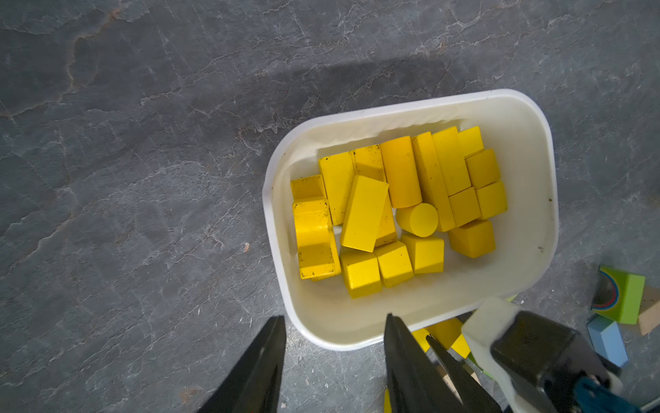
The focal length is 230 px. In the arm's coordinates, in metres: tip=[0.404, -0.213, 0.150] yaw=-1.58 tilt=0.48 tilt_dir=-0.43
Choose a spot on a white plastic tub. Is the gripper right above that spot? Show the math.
White plastic tub: pixel (342, 323)
Where the gripper would land: (309, 264)
Gap right in the picture ≈ 0.026 m
Gap up in the picture ≈ -0.047 m
Picture right, in the arm's axes = (cos(yaw), sin(yaw)) = (cos(-1.58), sin(-1.58)) = (-0.009, -1.000)
Picture up, in the arm's axes = (-sin(yaw), cos(yaw)) = (1.000, -0.009)
Move = gap right × picture right + gap up × picture up = 0.026 × (-0.009, -1.000) + (-0.047) × (1.000, -0.009) = (-0.047, -0.026) m
New position = tip + move = (0.404, -0.213) + (-0.047, -0.026) = (0.357, -0.239) m
Length of the move = √((-0.047)² + (-0.026)²) = 0.054 m
Lined up (within 0.02 m)? 0.054 ≥ 0.02, so no
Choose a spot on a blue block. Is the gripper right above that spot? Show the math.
Blue block: pixel (603, 327)
Where the gripper would land: (309, 264)
Gap right in the picture ≈ 0.381 m
Gap up in the picture ≈ -0.109 m
Picture right, in the arm's axes = (cos(yaw), sin(yaw)) = (cos(-1.58), sin(-1.58)) = (-0.009, -1.000)
Picture up, in the arm's axes = (-sin(yaw), cos(yaw)) = (1.000, -0.009)
Move = gap right × picture right + gap up × picture up = 0.381 × (-0.009, -1.000) + (-0.109) × (1.000, -0.009) = (-0.112, -0.380) m
New position = tip + move = (0.404, -0.213) + (-0.112, -0.380) = (0.292, -0.593) m
Length of the move = √((-0.112)² + (-0.380)²) = 0.396 m
Lined up (within 0.02 m)? 0.396 ≥ 0.02, so no
